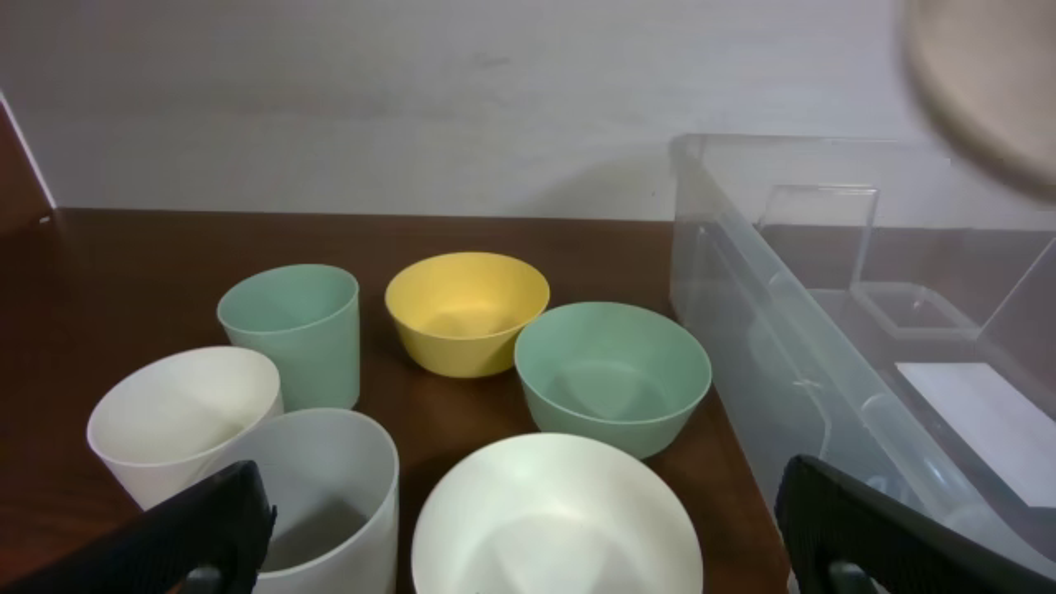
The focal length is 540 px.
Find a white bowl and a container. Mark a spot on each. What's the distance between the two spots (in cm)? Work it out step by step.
White bowl: at (551, 518), depth: about 27.5 cm
Container: at (614, 368), depth: about 38.8 cm
Offset across the image: about 8.0 cm
Depth offset = 38.8 - 27.5 = 11.3 cm
Total distance = sqrt(offset across the image^2 + depth offset^2) = sqrt(8.0^2 + 11.3^2) = 13.8 cm
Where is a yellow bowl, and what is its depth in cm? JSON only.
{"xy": [464, 297], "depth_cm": 44.6}
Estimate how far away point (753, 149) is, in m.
0.428
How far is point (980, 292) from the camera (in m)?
0.441
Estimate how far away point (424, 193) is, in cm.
61.6
